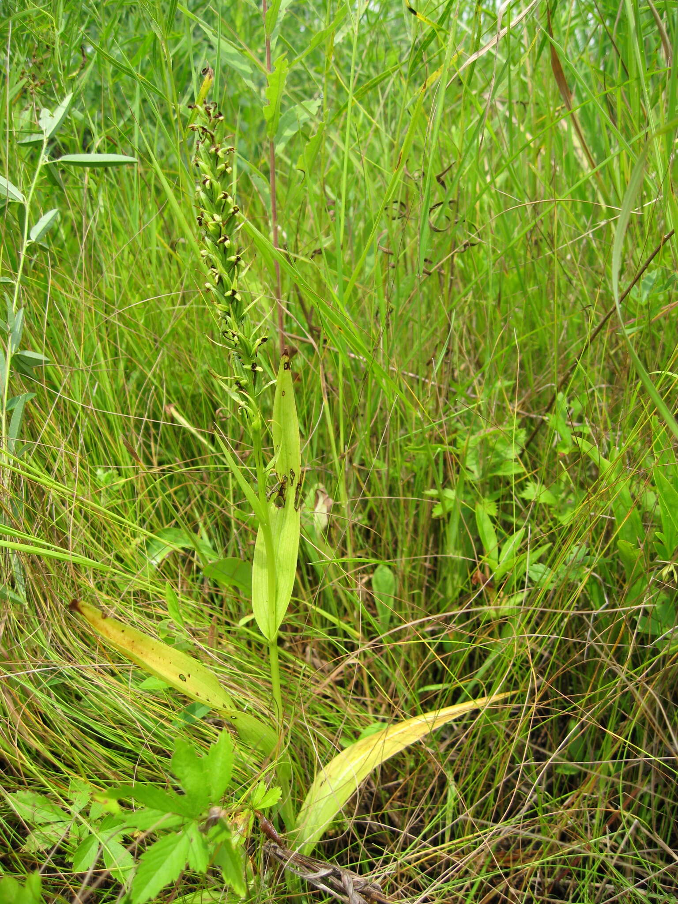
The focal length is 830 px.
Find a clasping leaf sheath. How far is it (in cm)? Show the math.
Pixel: (279, 516)
Opposite edges: (269, 638), (288, 356)
Size in the image = √((288 − 269)² + (638 − 356)²) = 283 px
Physical size ≈ 13.0 cm
Distance from the camera = focal length × physical size ÷ size in the image = 830 × 13.0 ÷ 283 = 38.1 cm
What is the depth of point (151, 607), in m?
0.445
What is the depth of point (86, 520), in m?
0.453
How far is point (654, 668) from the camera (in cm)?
39.9
